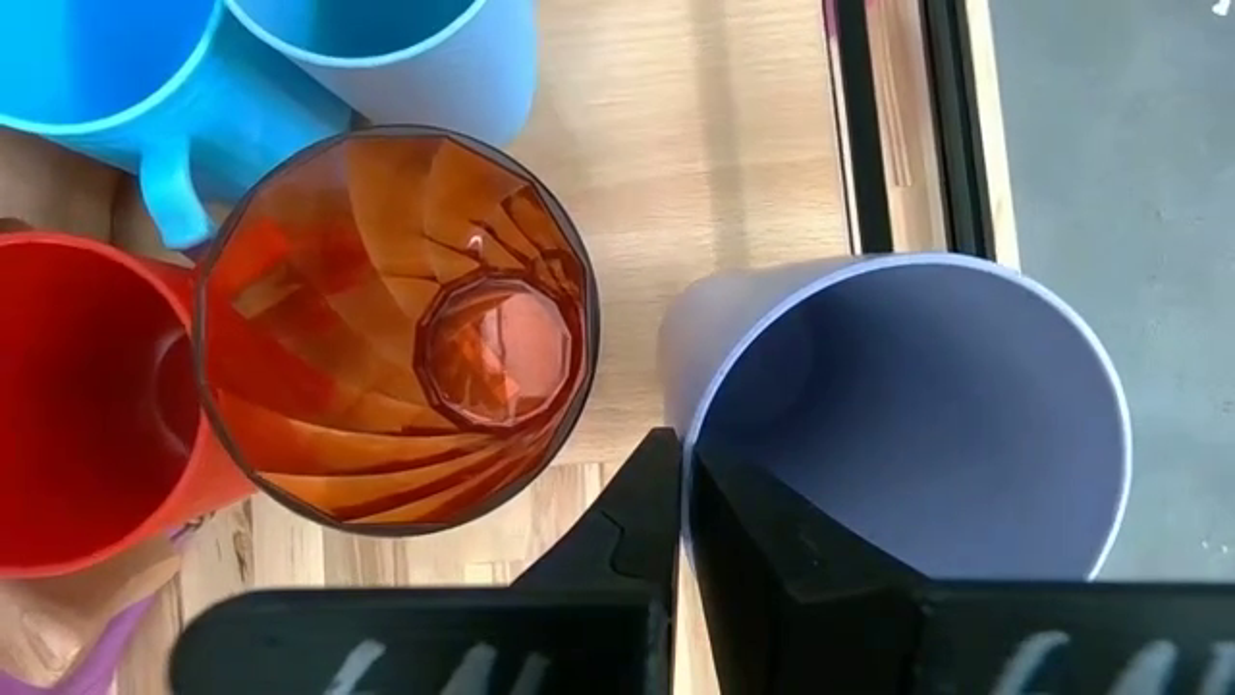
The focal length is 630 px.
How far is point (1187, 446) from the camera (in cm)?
125.0
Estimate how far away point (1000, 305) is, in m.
0.103
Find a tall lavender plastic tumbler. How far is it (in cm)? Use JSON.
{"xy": [898, 377], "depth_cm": 14.8}
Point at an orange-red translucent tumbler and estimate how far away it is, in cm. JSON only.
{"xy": [396, 329], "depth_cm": 22.1}
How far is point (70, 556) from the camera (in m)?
0.157
